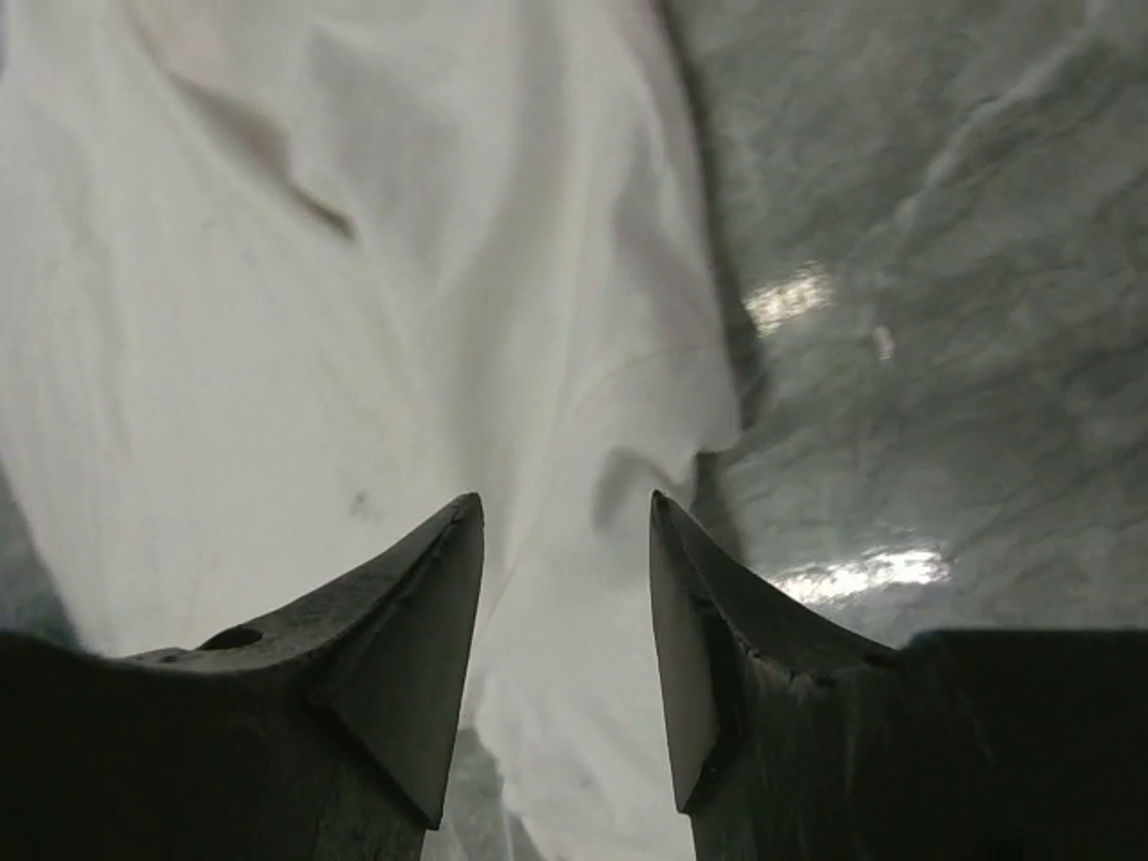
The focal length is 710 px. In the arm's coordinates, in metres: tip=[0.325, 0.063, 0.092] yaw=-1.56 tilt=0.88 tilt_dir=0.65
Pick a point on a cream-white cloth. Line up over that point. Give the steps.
Cream-white cloth: pixel (356, 260)
Going straight down, the gripper lands at: (727, 444)
Error right in the image ~ -0.164 m
Error up in the image ~ 0.057 m
Image right, in the arm's axes = (cos(yaw), sin(yaw)) = (cos(-1.56), sin(-1.56)) = (0.011, -1.000)
Image up, in the arm's axes = (-sin(yaw), cos(yaw)) = (1.000, 0.011)
Move = error right * image right + error up * image up = -0.164 * (0.011, -1.000) + 0.057 * (1.000, 0.011) = (0.055, 0.165) m
Goal = tip + move = (0.325, 0.063) + (0.055, 0.165) = (0.380, 0.228) m
Length of the move = sqrt(0.055**2 + 0.165**2) = 0.174 m
Lined up before the move (within 0.02 m)? 0.174 >= 0.02, so no
